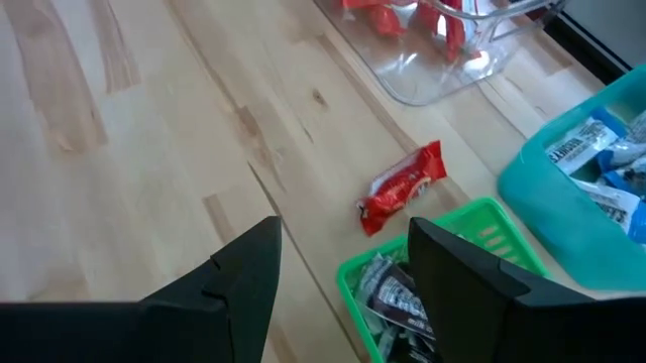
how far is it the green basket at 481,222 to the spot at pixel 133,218 The Euclidean distance from the green basket at 481,222 to the spot at pixel 133,218 measures 24.0 centimetres.
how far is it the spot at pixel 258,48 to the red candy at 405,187 The Euclidean distance from the spot at pixel 258,48 to the red candy at 405,187 measures 19.3 centimetres.
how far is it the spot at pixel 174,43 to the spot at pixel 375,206 The Euclidean distance from the spot at pixel 174,43 to the spot at pixel 375,206 measures 24.4 centimetres.
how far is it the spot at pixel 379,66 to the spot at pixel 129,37 The Euclidean distance from the spot at pixel 379,66 to the spot at pixel 129,37 measures 23.9 centimetres.
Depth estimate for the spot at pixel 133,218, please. Measured from the camera, the spot at pixel 133,218 is 23.6 centimetres away.
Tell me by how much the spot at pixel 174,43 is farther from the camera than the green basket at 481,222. The difference in camera distance, the spot at pixel 174,43 minus the green basket at 481,222, is 9.9 centimetres.
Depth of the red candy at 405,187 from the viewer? The red candy at 405,187 appears at a camera distance of 24.4 centimetres.
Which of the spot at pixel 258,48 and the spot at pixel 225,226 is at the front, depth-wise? Of the spot at pixel 258,48 and the spot at pixel 225,226, the shallower in depth is the spot at pixel 225,226.
